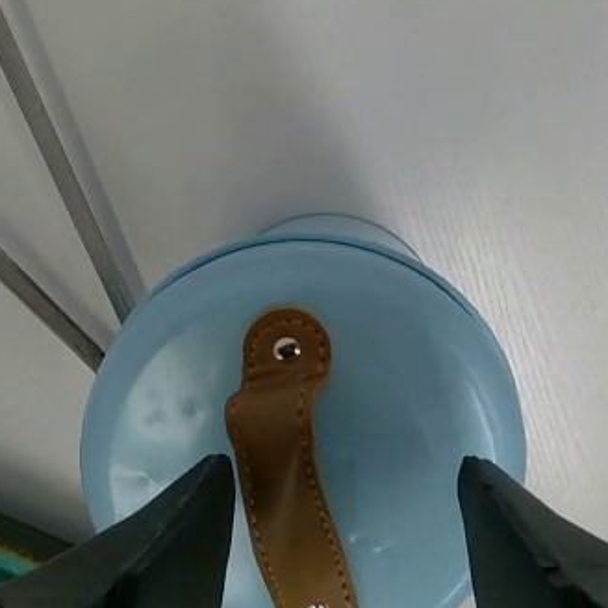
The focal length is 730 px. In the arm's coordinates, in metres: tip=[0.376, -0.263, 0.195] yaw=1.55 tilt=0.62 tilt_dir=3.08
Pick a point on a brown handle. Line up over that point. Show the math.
Brown handle: pixel (288, 345)
Going straight down, the gripper lands at: (351, 442)
Offset right in the image ≈ -0.013 m
Offset up in the image ≈ 0.024 m
Image right, in the arm's axes = (cos(yaw), sin(yaw)) = (cos(1.55), sin(1.55)) = (0.021, 1.000)
Image up, in the arm's axes = (-sin(yaw), cos(yaw)) = (-1.000, 0.021)
Move = offset right · image right + offset up · image up = -0.013 · (0.021, 1.000) + 0.024 · (-1.000, 0.021) = (-0.024, -0.012) m
Goal = tip + move = (0.376, -0.263) + (-0.024, -0.012) = (0.352, -0.275) m
Length of the move = √((-0.024)² + (-0.012)²) = 0.027 m
Lined up already (within 0.02 m)? 0.027 ≥ 0.02, so no
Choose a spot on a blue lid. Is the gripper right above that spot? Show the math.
Blue lid: pixel (419, 397)
Going straight down, the gripper lands at: (351, 442)
Offset right in the image ≈ 0.017 m
Offset up in the image ≈ 0.010 m
Image right, in the arm's axes = (cos(yaw), sin(yaw)) = (cos(1.55), sin(1.55)) = (0.021, 1.000)
Image up, in the arm's axes = (-sin(yaw), cos(yaw)) = (-1.000, 0.021)
Move = offset right · image right + offset up · image up = 0.017 · (0.021, 1.000) + 0.010 · (-1.000, 0.021) = (-0.010, 0.017) m
Goal = tip + move = (0.376, -0.263) + (-0.010, 0.017) = (0.366, -0.246) m
Length of the move = √((-0.010)² + 0.017²) = 0.01972 m
Lined up (within 0.02 m)? 0.01972 < 0.02, so yes
